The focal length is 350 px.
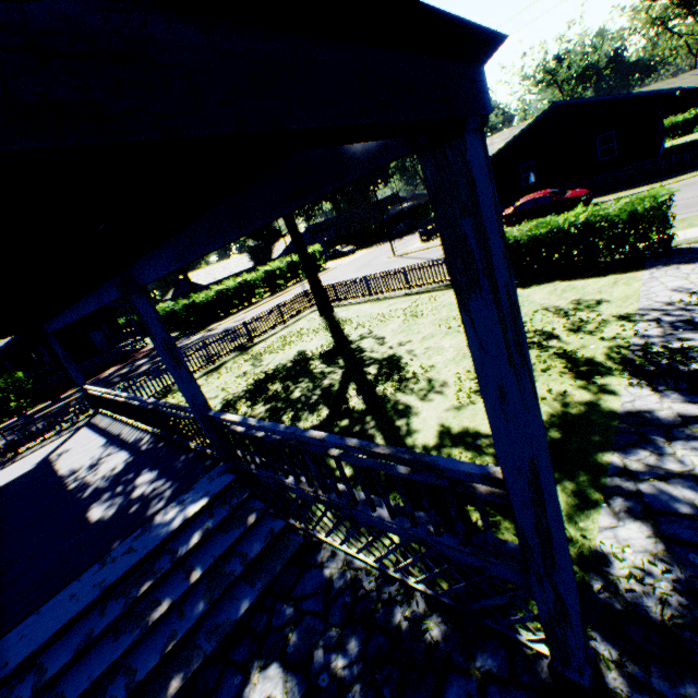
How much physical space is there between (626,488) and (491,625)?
239 cm

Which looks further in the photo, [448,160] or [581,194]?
[581,194]

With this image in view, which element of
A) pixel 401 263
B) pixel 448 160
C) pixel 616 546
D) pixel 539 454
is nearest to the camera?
pixel 448 160

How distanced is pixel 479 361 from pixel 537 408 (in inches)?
19.6

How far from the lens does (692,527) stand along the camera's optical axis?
3.61 meters

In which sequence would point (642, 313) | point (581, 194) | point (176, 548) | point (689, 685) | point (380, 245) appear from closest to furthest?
1. point (689, 685)
2. point (176, 548)
3. point (642, 313)
4. point (581, 194)
5. point (380, 245)

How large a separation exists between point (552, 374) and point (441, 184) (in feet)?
21.2

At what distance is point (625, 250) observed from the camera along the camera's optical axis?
35.1 feet

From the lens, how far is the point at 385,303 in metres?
17.0

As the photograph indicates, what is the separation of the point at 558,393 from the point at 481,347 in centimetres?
540

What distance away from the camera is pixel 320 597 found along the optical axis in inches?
171

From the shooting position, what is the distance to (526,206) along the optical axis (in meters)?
22.4

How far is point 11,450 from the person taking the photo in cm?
1237

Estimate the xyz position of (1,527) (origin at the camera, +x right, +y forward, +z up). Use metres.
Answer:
(-6.92, 6.95, -3.55)

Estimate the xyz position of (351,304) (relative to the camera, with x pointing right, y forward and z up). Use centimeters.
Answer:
(15, 1950, 247)

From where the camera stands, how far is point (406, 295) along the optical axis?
17125 mm

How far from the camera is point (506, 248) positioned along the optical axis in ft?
5.97

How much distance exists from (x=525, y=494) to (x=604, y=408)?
4456mm

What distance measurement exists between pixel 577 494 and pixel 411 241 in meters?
37.1

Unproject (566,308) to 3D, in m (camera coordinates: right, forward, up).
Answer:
(5.87, 9.42, 1.10)

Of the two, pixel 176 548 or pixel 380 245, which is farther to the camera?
pixel 380 245

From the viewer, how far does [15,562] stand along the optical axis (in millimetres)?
5605

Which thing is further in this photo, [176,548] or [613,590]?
[176,548]
